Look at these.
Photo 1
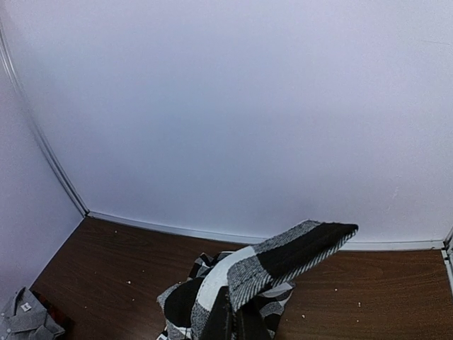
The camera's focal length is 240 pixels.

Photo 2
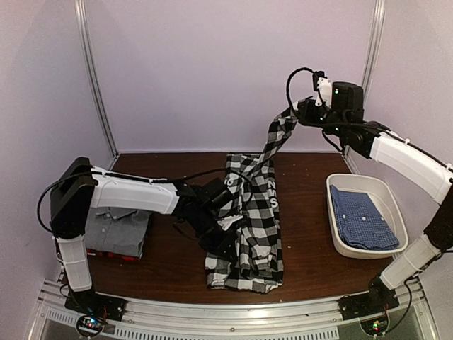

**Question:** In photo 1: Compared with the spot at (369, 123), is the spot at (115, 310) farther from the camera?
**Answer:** yep

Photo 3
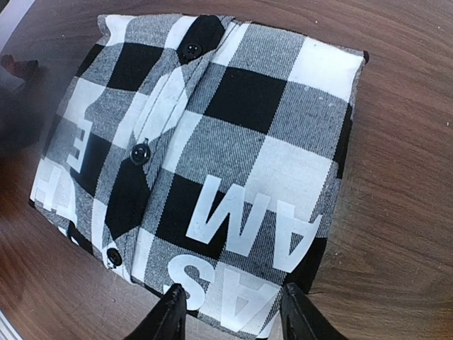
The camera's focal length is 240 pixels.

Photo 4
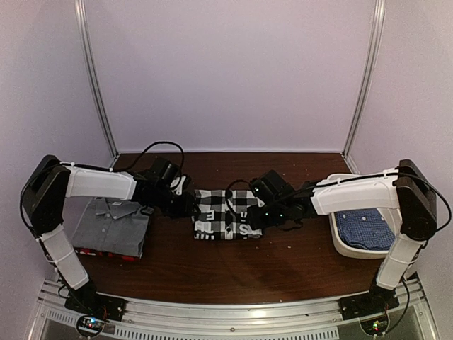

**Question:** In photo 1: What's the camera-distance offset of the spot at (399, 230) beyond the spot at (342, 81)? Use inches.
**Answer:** ~4.8 inches

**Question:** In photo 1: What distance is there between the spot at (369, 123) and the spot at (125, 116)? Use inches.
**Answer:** ~19.0 inches

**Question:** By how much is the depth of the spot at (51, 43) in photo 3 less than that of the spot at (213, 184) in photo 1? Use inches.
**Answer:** 10.5 inches

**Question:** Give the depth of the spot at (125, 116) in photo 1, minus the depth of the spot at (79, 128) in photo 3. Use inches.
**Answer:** 13.3 inches

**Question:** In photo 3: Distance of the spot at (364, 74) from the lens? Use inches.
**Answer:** ~6.5 inches

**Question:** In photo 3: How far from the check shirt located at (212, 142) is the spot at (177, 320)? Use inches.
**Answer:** ~3.5 inches

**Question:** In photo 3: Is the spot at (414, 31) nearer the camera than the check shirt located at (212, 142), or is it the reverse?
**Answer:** the check shirt located at (212, 142)

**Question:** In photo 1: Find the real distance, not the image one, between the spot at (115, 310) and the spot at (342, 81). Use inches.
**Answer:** ~25.6 inches

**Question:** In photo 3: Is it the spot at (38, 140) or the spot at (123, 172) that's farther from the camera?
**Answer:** the spot at (38, 140)

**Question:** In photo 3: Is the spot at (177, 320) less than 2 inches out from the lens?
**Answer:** nope

